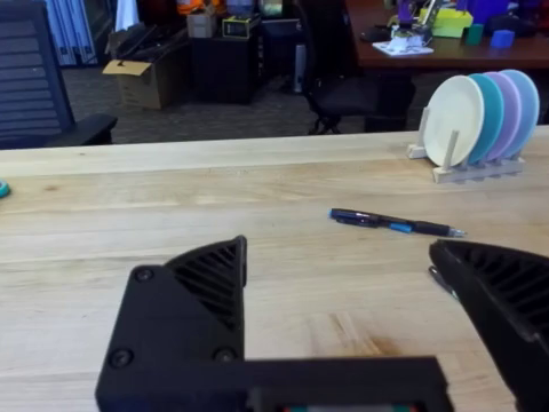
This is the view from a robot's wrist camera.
**How far into the scene is the spot at pixel (x=251, y=21), counting from the camera?
1: 250 centimeters
2: 438 centimeters**
1

**Which of the spot at pixel (x=138, y=57) or the spot at pixel (x=247, y=193) is the shorter distance from the camera?
1: the spot at pixel (x=247, y=193)
2: the spot at pixel (x=138, y=57)**
1

**Estimate the camera's range to the spot at pixel (x=253, y=16).
1: 261 centimeters
2: 169 centimeters**
1

**Answer this for the image: the spot at pixel (x=321, y=149) closer to the camera than the spot at pixel (x=236, y=65)?
1: No
2: Yes**
2

